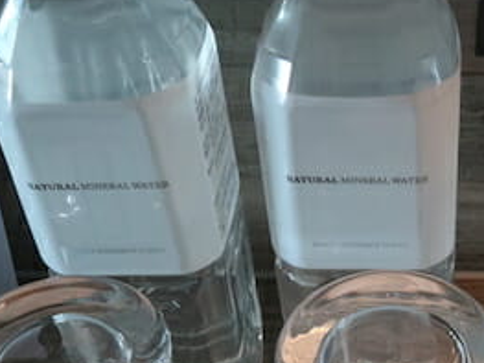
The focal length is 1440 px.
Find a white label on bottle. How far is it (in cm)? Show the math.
Location: (126, 179)
Edges: (13, 175), (236, 181)
Span in the image = √((236 − 13)² + (181 − 175)²) = 223 px
True span ≈ 6.8 cm
Depth = focal length × true span ÷ span in the image = 1440 × 6.8 ÷ 223 = 43.9 cm
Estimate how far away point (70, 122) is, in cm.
42.4
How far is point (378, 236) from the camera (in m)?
0.462
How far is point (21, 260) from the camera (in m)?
0.560
